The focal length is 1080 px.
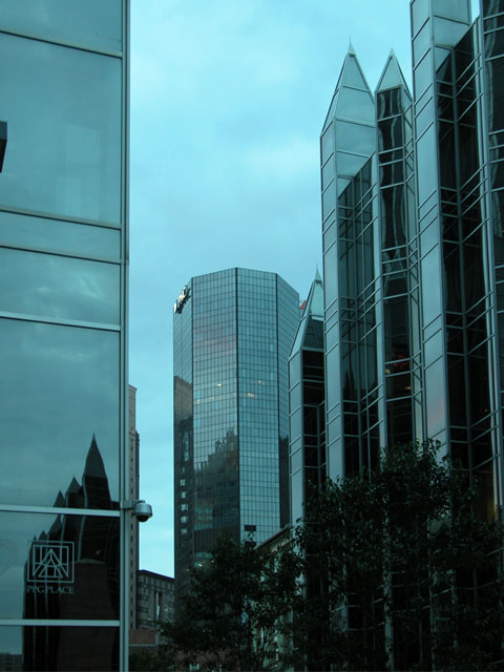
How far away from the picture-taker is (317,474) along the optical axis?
4641 cm

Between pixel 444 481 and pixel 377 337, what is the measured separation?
1150 cm

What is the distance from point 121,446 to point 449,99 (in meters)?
23.3

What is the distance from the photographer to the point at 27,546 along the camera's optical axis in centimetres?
1473

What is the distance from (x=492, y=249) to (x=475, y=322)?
2330 mm

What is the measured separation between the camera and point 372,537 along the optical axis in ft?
89.5

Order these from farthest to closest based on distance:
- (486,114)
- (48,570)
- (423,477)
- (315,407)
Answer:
1. (315,407)
2. (486,114)
3. (423,477)
4. (48,570)

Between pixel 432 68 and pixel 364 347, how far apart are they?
10.5 metres

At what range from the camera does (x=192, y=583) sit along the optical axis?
124ft

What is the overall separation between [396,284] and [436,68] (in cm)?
749

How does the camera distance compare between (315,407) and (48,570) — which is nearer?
(48,570)

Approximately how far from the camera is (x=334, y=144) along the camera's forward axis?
1761 inches

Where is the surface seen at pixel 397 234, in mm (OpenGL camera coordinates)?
(5192, 3618, -38406)

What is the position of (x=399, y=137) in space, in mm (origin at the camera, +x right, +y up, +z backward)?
(5413, 7301, -39469)

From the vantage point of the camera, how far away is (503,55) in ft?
108

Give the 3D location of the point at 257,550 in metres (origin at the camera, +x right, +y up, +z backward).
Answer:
(0.21, -7.72, -38.66)

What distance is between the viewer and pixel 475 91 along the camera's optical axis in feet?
113

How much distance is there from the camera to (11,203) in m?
16.3

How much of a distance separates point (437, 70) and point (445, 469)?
14093 millimetres

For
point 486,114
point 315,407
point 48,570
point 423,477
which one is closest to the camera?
point 48,570

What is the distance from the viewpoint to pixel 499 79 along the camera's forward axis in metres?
33.1

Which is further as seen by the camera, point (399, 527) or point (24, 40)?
point (399, 527)
